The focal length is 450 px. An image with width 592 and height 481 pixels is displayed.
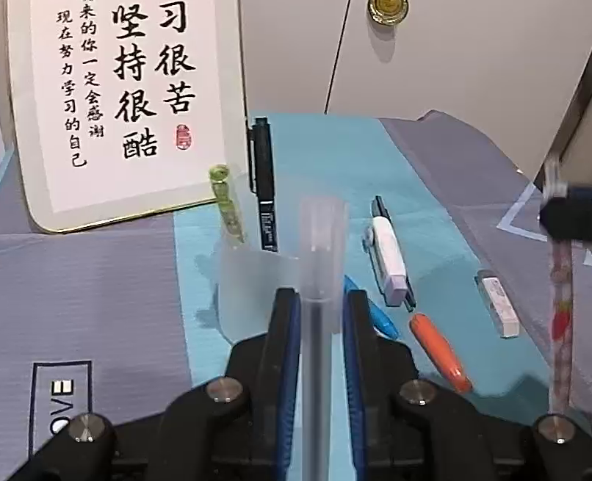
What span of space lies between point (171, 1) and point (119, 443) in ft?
1.08

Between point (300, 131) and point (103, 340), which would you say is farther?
point (300, 131)

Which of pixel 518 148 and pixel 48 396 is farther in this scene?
pixel 518 148

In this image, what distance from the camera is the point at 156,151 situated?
34.0 cm

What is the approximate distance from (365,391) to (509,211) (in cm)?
41.7

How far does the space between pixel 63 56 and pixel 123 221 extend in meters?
0.14

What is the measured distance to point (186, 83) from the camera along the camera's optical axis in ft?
1.10

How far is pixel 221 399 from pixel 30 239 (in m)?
0.30

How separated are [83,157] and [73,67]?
0.07 meters

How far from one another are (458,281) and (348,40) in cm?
46.4

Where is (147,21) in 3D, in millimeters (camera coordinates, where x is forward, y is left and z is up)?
(304, 118, 165)

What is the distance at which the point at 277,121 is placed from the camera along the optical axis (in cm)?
50.2

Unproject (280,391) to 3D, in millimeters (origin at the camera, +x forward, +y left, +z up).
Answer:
(83, 3, -29)

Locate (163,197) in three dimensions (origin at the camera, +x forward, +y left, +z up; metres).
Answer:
(0.354, 0.108, 0.034)

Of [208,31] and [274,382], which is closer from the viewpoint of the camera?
[274,382]

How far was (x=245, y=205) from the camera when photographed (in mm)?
249

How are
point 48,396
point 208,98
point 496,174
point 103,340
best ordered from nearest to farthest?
point 48,396 < point 103,340 < point 208,98 < point 496,174

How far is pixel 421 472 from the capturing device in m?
0.07

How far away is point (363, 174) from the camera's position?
17.66 inches

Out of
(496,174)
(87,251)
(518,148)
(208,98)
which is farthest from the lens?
(518,148)

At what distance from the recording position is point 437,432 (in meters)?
0.07

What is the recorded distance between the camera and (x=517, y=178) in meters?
0.49

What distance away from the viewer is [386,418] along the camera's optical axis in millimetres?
77
